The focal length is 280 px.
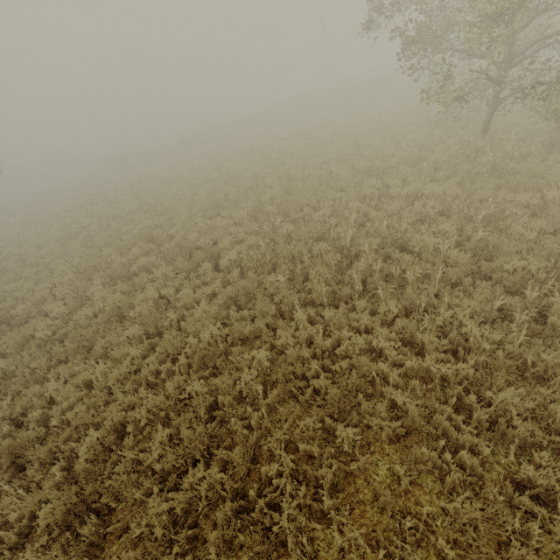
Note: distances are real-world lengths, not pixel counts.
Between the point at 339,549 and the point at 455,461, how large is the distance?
1.79 meters

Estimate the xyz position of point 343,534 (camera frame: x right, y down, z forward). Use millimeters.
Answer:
(773, 3096, 3410)

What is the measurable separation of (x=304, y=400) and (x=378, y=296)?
8.60 ft

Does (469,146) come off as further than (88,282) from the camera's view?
Yes

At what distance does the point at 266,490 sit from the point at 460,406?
10.1ft

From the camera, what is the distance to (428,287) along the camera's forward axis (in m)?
5.78

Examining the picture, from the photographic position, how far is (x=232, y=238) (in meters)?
10.4

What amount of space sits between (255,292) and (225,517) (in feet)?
13.9

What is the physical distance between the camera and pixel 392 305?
552 cm

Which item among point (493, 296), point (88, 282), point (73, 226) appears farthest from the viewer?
point (73, 226)

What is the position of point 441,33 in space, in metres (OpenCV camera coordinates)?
(6.14, -9.37, 10.66)

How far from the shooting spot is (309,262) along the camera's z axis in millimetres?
7148

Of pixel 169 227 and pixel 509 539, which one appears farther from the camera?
pixel 169 227

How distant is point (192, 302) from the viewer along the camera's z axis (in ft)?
24.9

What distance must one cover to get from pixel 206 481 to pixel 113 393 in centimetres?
363

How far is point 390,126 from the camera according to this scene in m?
17.0

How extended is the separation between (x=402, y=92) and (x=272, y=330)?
97.5 feet

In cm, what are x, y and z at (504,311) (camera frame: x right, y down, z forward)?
(395, 56, 493)

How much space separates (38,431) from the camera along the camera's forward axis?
554 cm

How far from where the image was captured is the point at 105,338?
7305 mm

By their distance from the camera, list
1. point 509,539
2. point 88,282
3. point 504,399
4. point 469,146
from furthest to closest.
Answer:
point 469,146 > point 88,282 > point 504,399 > point 509,539
